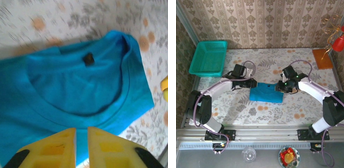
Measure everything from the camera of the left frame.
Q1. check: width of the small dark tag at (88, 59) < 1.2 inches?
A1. yes

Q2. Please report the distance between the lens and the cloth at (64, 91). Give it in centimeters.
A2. approx. 16.6 centimeters

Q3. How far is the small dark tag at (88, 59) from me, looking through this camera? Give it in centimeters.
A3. approx. 18.1 centimeters

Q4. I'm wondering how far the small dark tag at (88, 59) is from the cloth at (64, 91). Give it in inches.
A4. approx. 2.1 inches

